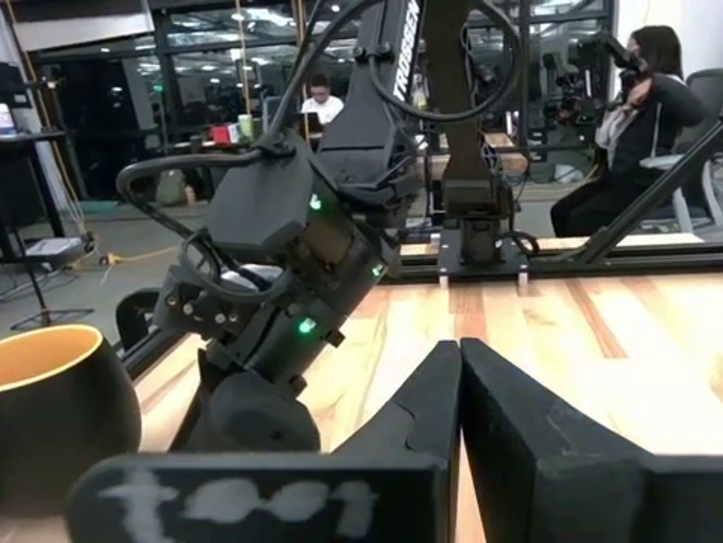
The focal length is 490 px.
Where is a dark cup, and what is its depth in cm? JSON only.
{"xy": [38, 415], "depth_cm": 28.9}
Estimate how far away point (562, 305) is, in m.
0.60
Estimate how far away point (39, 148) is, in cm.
346.3
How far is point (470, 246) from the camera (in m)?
0.69
